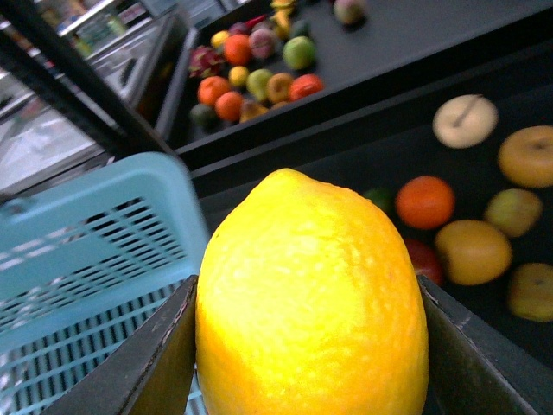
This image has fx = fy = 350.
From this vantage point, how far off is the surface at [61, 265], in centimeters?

Estimated at 32.7cm.

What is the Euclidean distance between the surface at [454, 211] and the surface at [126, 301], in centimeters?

The distance is about 48.6cm.

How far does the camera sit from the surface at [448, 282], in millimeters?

About 477mm from the camera.

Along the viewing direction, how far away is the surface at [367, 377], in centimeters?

Roughly 6.9cm from the viewpoint.

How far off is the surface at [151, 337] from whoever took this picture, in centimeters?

The surface at [151, 337] sits about 7.1cm away.

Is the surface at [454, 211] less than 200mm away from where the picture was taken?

no

